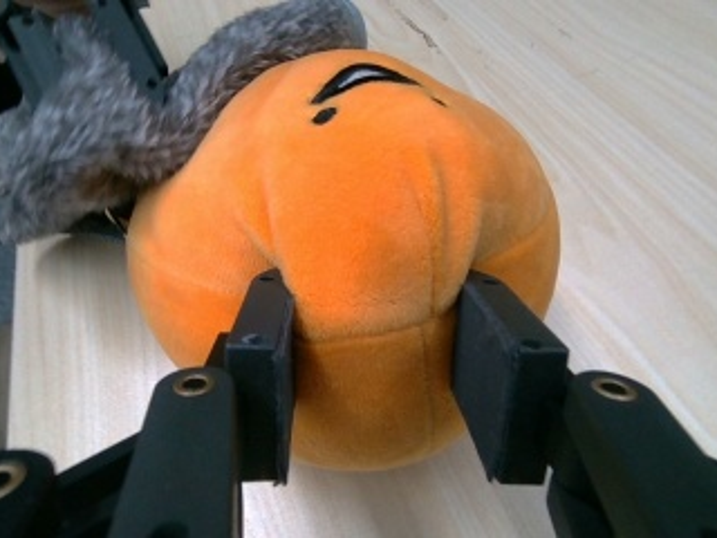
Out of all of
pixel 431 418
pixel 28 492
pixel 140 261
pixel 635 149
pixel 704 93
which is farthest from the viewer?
pixel 704 93

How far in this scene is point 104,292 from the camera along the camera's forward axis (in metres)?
0.208

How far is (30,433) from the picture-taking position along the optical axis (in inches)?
6.68

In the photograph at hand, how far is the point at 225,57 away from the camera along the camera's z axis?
144mm

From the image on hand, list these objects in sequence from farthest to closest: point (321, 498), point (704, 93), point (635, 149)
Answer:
point (704, 93)
point (635, 149)
point (321, 498)

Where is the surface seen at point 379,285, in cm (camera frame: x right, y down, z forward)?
(0.4, 0.3, 8.6)

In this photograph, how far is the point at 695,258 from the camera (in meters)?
0.210

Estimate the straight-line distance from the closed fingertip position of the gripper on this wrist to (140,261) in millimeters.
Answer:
59

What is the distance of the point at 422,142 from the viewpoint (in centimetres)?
9.1

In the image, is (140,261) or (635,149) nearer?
(140,261)

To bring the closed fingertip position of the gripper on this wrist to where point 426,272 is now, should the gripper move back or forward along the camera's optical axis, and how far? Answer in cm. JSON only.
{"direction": "back", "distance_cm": 2.6}

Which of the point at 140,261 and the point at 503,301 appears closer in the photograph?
the point at 503,301

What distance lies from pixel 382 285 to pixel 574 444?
37 mm

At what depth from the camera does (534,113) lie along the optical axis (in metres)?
0.273

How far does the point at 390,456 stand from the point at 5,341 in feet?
0.994

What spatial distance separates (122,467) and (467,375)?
0.187 ft

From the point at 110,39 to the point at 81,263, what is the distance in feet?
0.393

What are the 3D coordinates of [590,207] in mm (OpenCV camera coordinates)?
(106, -28, 230)

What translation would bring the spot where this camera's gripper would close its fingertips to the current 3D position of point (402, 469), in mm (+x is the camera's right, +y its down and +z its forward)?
(13, 59, 48)

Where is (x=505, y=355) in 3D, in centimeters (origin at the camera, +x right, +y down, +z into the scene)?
(2.1, 1.3, 7.3)

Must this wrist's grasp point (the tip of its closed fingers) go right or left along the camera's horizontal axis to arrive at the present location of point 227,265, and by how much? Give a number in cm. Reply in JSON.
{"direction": "left", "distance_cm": 2.8}

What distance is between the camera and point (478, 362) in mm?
83

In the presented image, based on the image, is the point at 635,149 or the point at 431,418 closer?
the point at 431,418

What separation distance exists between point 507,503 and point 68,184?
0.167 metres

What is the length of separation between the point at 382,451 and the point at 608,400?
46 millimetres

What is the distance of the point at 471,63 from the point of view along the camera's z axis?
306mm

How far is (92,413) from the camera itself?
17.4 centimetres
